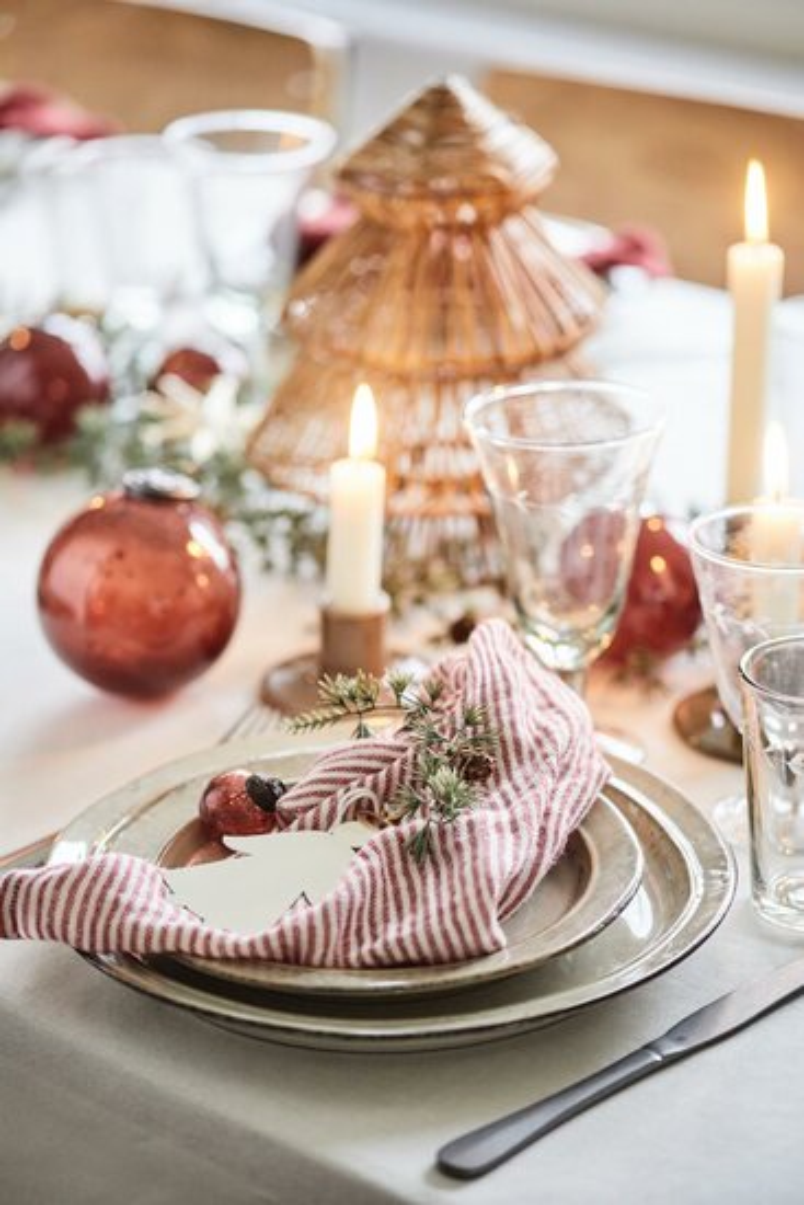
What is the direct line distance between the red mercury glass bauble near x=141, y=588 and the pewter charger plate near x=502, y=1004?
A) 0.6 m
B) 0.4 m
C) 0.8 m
B
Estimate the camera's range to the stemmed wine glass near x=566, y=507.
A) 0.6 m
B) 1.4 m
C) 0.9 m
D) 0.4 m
B
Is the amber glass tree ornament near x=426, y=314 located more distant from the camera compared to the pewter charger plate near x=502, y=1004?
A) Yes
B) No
A
